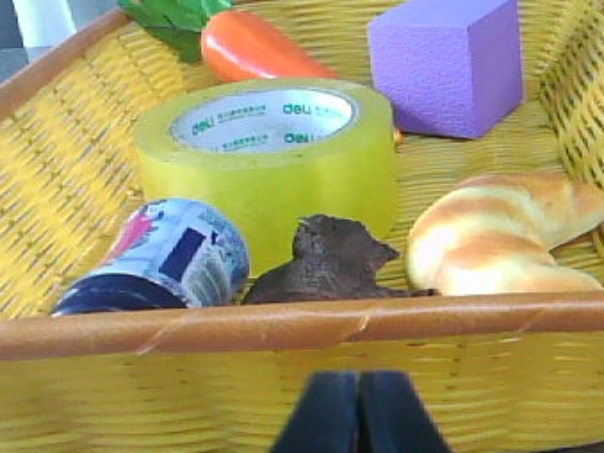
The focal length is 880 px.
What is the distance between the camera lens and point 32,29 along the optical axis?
769 mm

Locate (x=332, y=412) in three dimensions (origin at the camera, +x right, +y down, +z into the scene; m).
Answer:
(0.003, 0.021, 0.099)

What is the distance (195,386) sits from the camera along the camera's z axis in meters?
0.22

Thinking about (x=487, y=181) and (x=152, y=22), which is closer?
(x=487, y=181)

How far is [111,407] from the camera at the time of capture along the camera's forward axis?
0.23 m

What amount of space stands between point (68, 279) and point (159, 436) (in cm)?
14.3

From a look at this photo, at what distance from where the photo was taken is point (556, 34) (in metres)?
0.52

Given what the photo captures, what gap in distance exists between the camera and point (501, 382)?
0.702 feet

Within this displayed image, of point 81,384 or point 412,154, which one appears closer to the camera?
point 81,384

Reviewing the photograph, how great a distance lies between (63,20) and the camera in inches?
29.77

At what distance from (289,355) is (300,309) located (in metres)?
0.01

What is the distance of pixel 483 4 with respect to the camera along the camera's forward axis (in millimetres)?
446

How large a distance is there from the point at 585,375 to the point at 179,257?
134 mm

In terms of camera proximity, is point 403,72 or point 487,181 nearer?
point 487,181

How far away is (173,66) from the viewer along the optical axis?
0.53m

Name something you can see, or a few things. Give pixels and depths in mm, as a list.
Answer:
- blue can (170, 259): 281 mm
- carrot (259, 49): 487 mm
- croissant (505, 234): 287 mm
- tape (269, 159): 332 mm

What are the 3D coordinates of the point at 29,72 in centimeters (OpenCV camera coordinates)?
(-12.2, -6.9, 40.5)

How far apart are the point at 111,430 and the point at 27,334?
0.05 m
